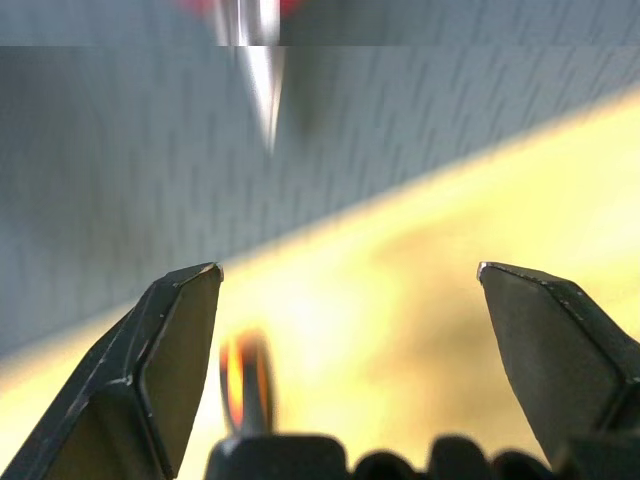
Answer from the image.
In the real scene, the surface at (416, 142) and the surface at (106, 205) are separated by 196 millimeters, point to point.
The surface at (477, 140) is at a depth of 264 millimeters.
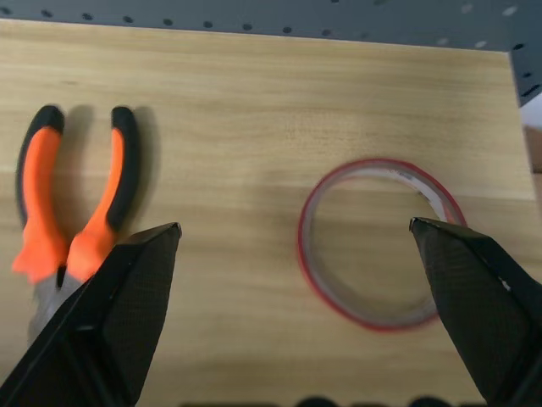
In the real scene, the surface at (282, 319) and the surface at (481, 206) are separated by 131 millimeters, point to point.
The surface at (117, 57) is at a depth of 208 millimeters.
